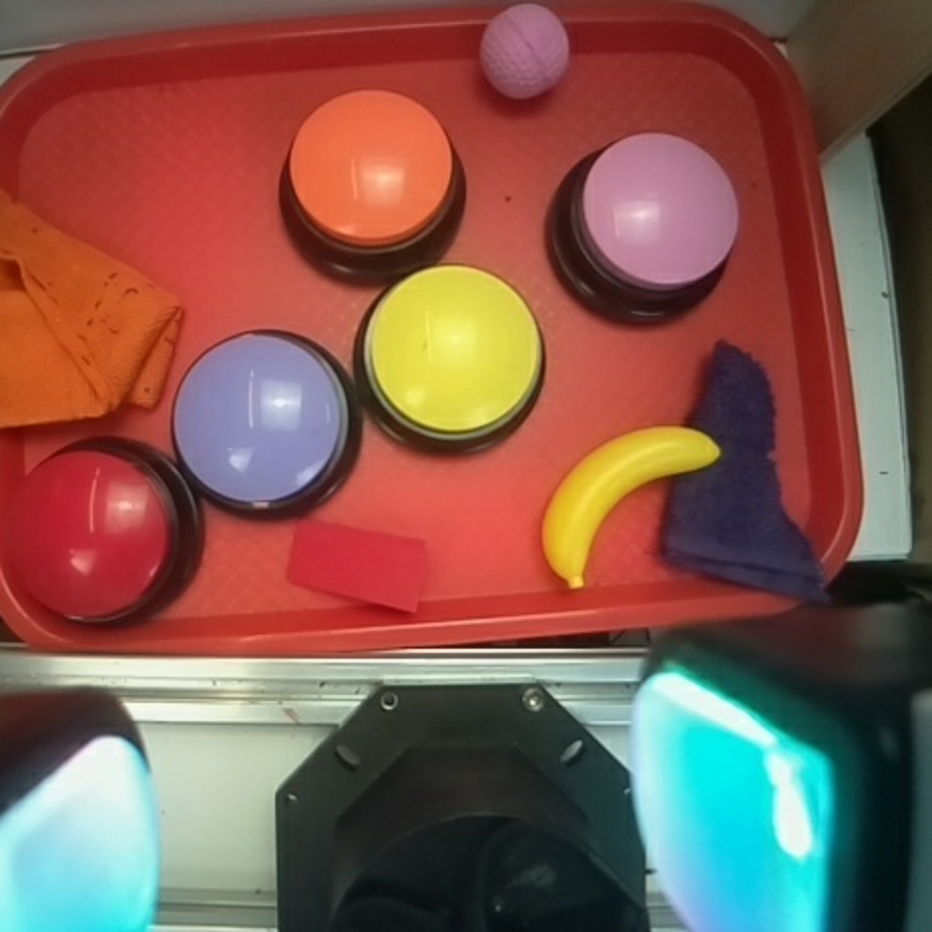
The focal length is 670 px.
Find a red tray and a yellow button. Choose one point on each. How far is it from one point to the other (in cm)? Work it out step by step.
Red tray: at (191, 171), depth ≈ 32.4 cm
Yellow button: at (454, 348), depth ≈ 28.0 cm
Gap in the image plane ≈ 16.1 cm
Depth gap = 32.4 - 28.0 = 4.4 cm
Straight-line distance = √(gap in the image plane² + depth gap²) = √(16.1² + 4.4²) = 16.7 cm
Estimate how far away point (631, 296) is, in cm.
29.9
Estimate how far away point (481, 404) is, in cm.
28.4
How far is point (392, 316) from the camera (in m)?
0.28
